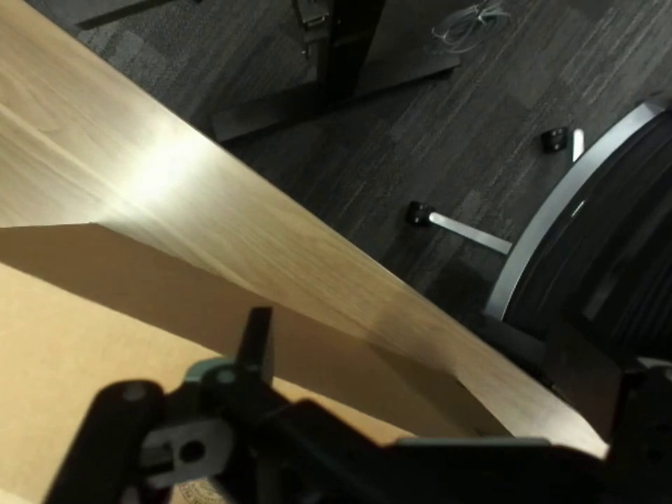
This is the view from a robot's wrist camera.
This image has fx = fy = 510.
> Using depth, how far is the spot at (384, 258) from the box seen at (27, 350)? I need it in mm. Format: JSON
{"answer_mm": 1067}
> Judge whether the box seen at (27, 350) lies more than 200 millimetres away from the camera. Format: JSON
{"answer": true}
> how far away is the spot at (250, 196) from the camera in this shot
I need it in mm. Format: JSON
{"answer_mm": 581}
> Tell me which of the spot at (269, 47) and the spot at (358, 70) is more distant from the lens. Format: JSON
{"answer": "spot at (269, 47)"}
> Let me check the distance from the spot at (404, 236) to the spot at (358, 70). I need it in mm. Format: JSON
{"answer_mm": 467}
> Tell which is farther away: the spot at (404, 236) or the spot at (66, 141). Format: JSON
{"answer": "spot at (404, 236)"}
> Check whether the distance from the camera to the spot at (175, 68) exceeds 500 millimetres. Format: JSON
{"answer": true}
